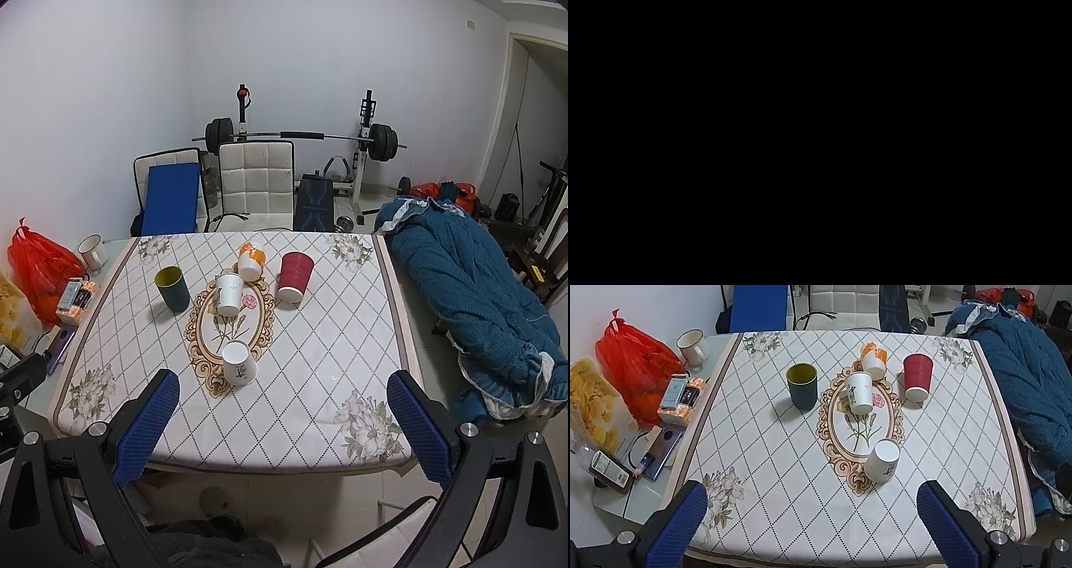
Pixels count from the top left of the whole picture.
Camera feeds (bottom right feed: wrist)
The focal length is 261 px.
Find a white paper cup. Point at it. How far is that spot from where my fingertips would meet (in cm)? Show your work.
Where the fingertips would meet: pixel (809, 473), depth ≈ 13.1 cm
White paper cup: pixel (859, 392), depth ≈ 62.5 cm
Forward = object depth - fingertip depth = 62.5 - 13.1 = 49.4 cm
Right of the fingertips ≈ 11.9 cm
Down from the fingertips ≈ -6.6 cm
Total distance = √(forward² + right² + down²) = √(49.4² + 11.9² + (-6.6)²) = 51.2 cm
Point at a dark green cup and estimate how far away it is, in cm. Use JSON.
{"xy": [802, 386], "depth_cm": 59.2}
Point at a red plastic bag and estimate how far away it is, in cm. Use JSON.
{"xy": [636, 368], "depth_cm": 60.9}
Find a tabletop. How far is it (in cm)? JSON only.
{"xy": [958, 457], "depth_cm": 55.8}
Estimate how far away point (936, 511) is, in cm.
9.0
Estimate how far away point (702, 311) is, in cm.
120.1
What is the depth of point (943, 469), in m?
0.543
